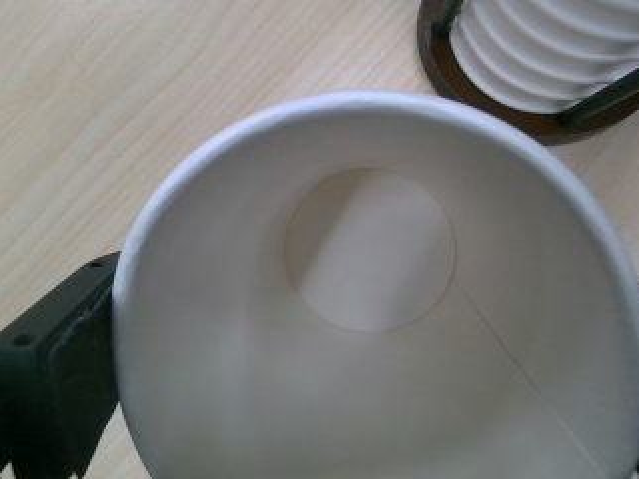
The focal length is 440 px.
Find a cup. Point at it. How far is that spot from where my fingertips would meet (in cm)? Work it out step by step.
Where the fingertips would meet: at (330, 268), depth ≈ 11.4 cm
Cup: at (380, 300), depth ≈ 14.1 cm
Ahead = object depth - fingertip depth = 14.1 - 11.4 = 2.7 cm
Right of the fingertips ≈ 1.9 cm
Down from the fingertips ≈ 1.2 cm
Total distance = sqrt(ahead^2 + right^2 + down^2) = sqrt(2.7^2 + 1.9^2 + 1.2^2) = 3.5 cm
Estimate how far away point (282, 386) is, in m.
0.10
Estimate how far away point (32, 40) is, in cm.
21.0
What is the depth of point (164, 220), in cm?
6.8
